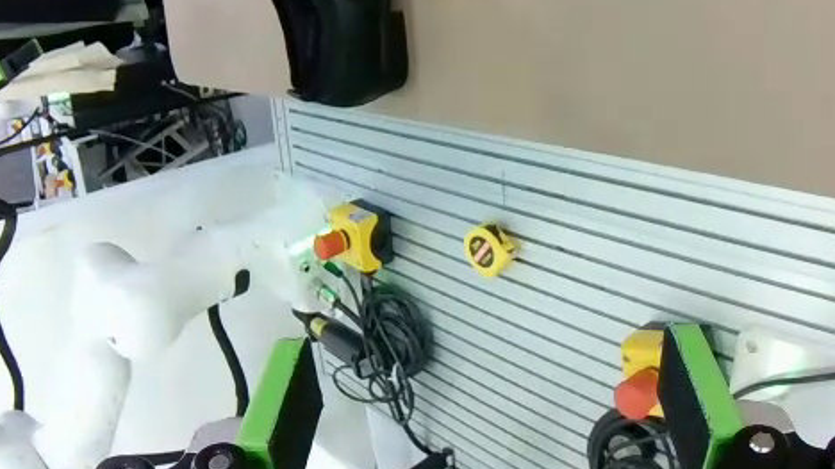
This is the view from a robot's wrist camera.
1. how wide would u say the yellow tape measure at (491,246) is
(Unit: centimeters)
Around 5.9 cm
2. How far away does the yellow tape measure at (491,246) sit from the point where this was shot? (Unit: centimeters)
Around 73.7 cm
